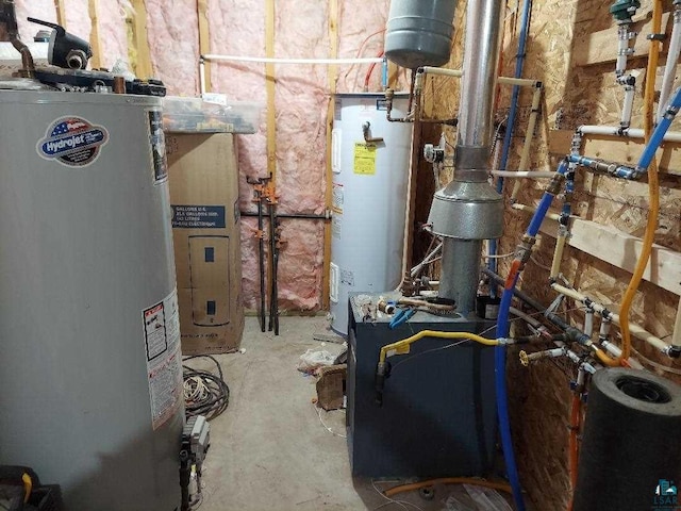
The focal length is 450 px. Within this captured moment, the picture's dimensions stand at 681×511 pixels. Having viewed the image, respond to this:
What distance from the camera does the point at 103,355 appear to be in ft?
3.62

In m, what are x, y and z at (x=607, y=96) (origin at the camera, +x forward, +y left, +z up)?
(1.38, -0.81, 0.48)

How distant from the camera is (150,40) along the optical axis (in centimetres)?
291

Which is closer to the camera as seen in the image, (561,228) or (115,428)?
(115,428)

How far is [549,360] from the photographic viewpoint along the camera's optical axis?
1680 mm

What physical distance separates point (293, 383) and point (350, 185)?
125 centimetres

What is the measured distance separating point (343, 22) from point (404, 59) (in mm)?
1141

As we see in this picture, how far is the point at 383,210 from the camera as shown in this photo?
9.37 ft

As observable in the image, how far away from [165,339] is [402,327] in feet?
2.73

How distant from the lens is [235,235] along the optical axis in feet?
9.59

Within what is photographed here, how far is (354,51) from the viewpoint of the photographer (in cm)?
305

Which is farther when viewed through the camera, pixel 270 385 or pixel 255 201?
pixel 255 201

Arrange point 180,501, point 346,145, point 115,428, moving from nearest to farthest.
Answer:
point 115,428, point 180,501, point 346,145

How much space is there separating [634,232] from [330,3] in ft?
8.05

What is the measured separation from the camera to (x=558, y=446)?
1628mm

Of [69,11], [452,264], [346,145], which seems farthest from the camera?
[346,145]

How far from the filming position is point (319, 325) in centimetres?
338

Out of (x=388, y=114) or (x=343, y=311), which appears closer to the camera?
(x=388, y=114)

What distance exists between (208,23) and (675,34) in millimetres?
2698

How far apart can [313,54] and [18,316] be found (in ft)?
8.51

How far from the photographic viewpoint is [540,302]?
174 cm

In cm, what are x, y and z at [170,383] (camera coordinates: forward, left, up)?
(131, 49, -37)

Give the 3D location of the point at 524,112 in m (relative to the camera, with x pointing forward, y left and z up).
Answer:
(1.83, -0.74, 0.58)
